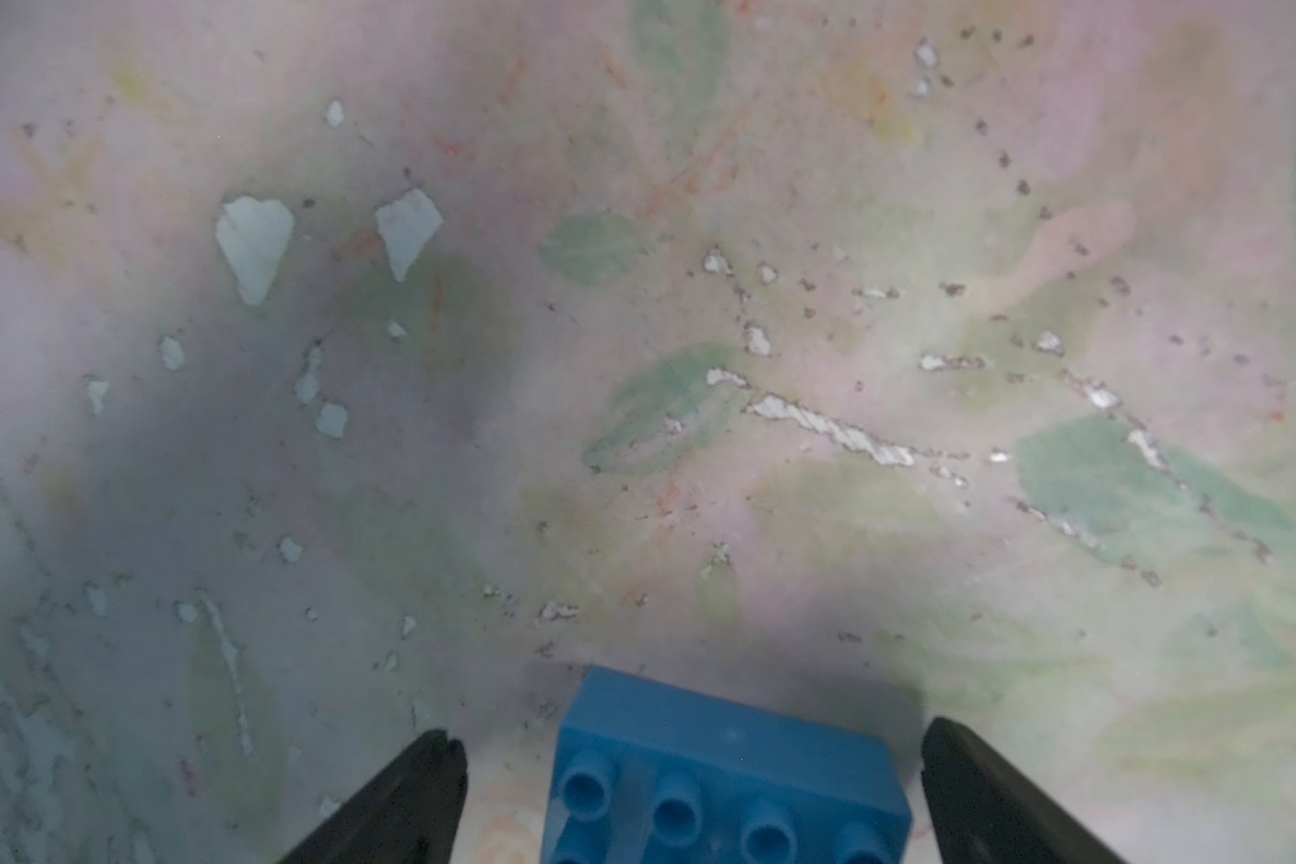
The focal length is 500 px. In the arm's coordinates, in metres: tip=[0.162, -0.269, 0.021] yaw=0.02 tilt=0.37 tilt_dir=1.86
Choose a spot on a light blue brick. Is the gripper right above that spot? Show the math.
Light blue brick: pixel (727, 777)
Where the gripper would land: (692, 734)
Offset right in the image: about 0.007 m
Offset up in the image: about 0.000 m
Image right, in the arm's axes = (cos(yaw), sin(yaw)) = (cos(0.02), sin(0.02)) = (1.000, 0.020)
Image up, in the arm's axes = (-sin(yaw), cos(yaw)) = (-0.020, 1.000)
Move = offset right * image right + offset up * image up = 0.007 * (1.000, 0.020) + 0.000 * (-0.020, 1.000) = (0.007, 0.000) m
Target = tip + move = (0.162, -0.269) + (0.007, 0.000) = (0.169, -0.269) m
Length of the move = sqrt(0.007^2 + 0.000^2) = 0.007 m
Lined up (within 0.02 m)? 0.007 < 0.02, so yes
